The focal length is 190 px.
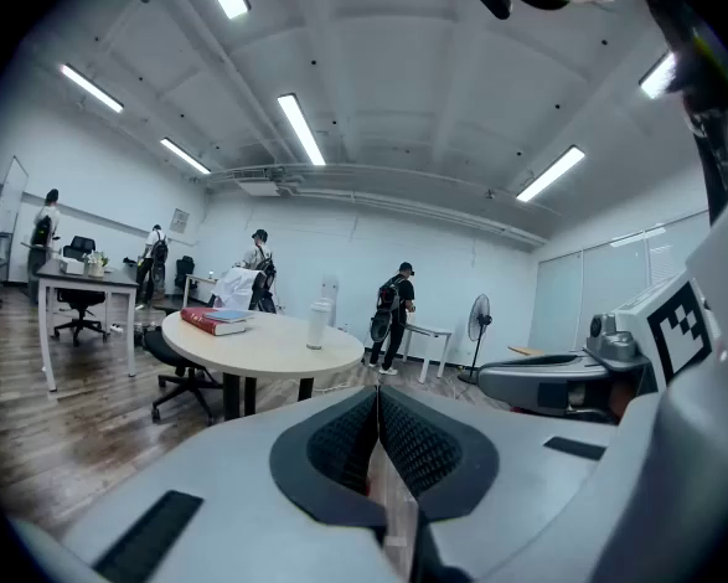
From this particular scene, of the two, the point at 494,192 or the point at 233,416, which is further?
the point at 494,192

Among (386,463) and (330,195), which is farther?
(330,195)

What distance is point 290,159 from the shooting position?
3.47 metres

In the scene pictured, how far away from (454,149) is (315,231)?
3175mm

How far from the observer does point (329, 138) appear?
2.92 meters

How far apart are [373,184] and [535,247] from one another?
3.82m

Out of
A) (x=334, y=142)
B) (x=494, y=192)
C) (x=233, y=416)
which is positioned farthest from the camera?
(x=334, y=142)

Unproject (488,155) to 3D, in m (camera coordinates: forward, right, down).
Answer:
(2.529, 2.171, -2.458)

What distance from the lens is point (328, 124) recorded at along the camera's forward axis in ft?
8.52

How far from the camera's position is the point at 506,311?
319.9 cm

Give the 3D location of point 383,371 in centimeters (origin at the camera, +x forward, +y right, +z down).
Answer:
(260.5, 28.3, 117.6)

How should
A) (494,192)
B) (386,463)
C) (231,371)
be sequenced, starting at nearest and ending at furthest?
(231,371), (386,463), (494,192)

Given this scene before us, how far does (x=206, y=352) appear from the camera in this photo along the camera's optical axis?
0.48 m

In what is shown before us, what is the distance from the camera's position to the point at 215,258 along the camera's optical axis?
13.716 ft

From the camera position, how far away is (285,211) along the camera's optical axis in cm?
408.3

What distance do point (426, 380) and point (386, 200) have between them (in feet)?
10.18

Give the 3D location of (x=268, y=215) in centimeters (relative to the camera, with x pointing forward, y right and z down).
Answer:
(413.0, -231.0, -183.9)

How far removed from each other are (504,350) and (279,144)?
610.2cm

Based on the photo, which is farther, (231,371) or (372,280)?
(372,280)

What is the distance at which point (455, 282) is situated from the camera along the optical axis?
3.42 meters

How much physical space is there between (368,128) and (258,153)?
96.00 inches

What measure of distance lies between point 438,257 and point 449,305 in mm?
984

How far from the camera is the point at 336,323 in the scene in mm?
3616
